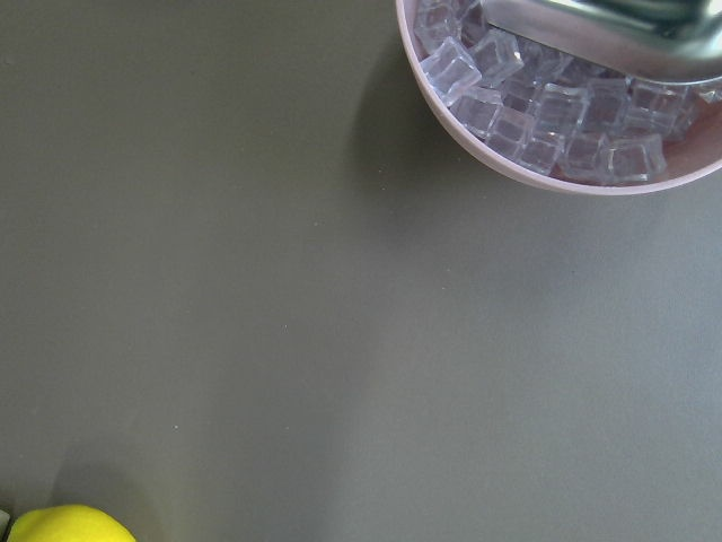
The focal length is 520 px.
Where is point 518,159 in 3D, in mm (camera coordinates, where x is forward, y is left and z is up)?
(282, -84, 59)

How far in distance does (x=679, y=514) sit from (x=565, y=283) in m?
0.157

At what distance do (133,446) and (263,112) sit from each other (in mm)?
229

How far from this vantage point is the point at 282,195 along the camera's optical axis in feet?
1.102

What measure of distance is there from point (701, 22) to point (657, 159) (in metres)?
0.064

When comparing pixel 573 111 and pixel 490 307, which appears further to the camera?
pixel 490 307

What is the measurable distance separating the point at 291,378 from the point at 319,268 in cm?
7.2

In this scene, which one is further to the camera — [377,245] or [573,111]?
[377,245]

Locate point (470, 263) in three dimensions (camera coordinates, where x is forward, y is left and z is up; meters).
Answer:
(0.330, -0.069, 0.004)

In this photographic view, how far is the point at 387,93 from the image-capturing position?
0.337m

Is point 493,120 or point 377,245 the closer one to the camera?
point 493,120

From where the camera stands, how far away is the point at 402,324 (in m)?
0.330

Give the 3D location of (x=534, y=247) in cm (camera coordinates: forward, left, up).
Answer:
(33.0, -10.9, 1.4)

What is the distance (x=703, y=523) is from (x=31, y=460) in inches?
16.69

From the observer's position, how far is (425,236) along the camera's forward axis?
1.090 feet

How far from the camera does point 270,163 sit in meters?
0.337

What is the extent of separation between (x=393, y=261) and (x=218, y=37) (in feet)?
0.610

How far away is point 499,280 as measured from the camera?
32.9cm

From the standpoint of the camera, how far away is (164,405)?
0.332 meters

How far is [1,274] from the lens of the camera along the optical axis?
33.8 centimetres

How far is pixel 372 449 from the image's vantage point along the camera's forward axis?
1.073 ft
